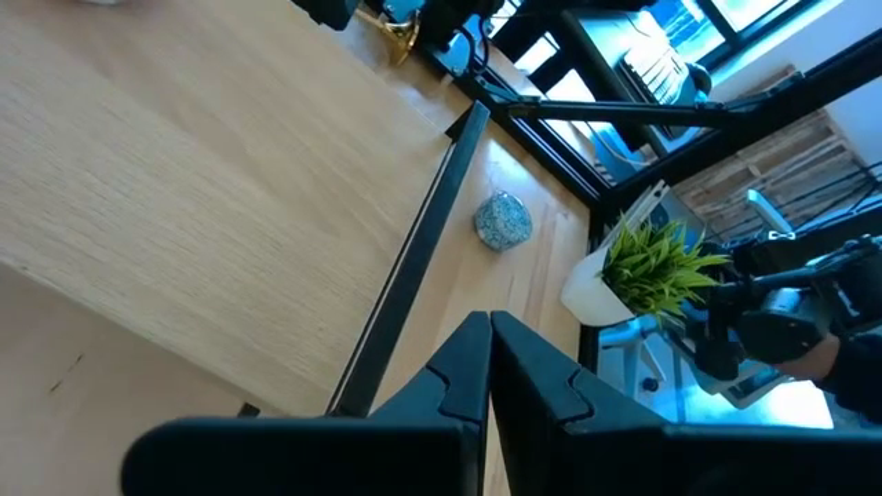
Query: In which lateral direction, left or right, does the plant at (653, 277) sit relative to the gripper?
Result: right
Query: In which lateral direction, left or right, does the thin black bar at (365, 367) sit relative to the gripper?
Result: left
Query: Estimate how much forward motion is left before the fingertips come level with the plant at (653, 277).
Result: approx. 13.0in
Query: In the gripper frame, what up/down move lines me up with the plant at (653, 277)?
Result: down by 5.0in
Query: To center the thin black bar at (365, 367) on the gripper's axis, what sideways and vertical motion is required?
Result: left by 1.5in, down by 1.3in
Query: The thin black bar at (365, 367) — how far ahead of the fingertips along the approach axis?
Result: approx. 1.3in
